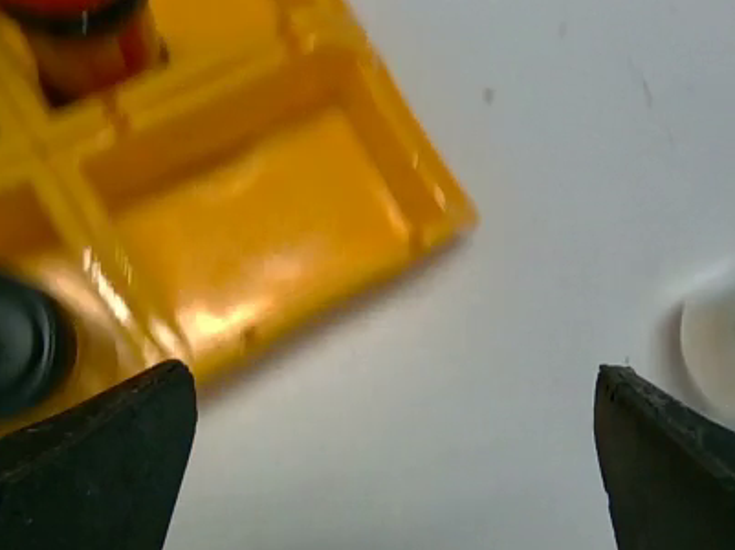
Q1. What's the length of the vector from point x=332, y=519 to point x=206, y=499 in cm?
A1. ~7 cm.

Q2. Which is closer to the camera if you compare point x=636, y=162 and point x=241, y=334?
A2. Point x=241, y=334.

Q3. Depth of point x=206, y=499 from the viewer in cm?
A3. ~37 cm.

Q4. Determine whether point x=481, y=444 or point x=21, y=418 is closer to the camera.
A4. Point x=21, y=418.

